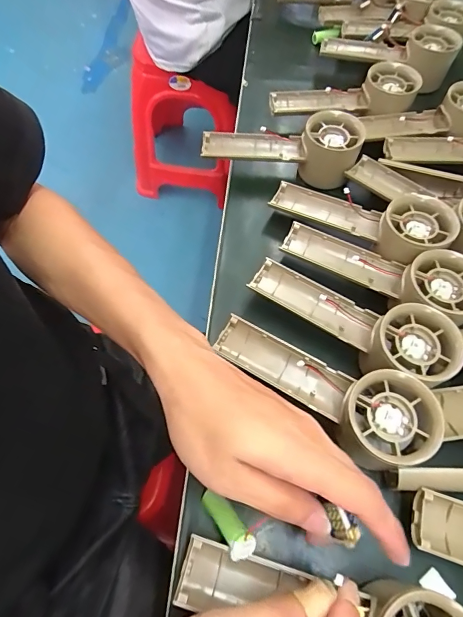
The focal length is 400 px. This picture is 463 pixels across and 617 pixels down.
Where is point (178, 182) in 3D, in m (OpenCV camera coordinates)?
(-0.173, -0.416, 1.272)

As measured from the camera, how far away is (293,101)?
437mm

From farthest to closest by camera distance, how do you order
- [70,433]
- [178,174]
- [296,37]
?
1. [178,174]
2. [296,37]
3. [70,433]

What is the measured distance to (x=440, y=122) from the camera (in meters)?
0.415

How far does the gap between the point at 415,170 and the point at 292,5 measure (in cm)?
37.5

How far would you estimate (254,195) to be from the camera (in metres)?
0.414

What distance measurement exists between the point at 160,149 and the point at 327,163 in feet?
4.357

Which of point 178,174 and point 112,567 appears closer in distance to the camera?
point 112,567

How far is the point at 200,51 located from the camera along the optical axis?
825 mm

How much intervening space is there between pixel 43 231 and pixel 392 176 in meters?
0.323

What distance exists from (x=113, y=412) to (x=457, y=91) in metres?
0.509

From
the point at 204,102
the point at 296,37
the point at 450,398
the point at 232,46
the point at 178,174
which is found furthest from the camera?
the point at 178,174

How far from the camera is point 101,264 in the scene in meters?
0.288

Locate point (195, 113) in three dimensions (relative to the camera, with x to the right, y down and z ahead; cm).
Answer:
(-13.4, -72.8, 142.2)

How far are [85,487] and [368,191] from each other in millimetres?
416

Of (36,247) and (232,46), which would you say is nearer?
(36,247)

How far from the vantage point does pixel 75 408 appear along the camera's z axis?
36.9cm

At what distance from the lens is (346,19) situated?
51.4 centimetres

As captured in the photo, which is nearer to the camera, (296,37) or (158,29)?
(296,37)

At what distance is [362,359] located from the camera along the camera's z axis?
11.80 inches

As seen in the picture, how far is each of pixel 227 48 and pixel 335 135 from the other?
22.59 inches

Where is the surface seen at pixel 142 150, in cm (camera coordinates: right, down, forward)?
(-28.9, -51.6, 124.7)

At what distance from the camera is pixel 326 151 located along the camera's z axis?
36.6cm
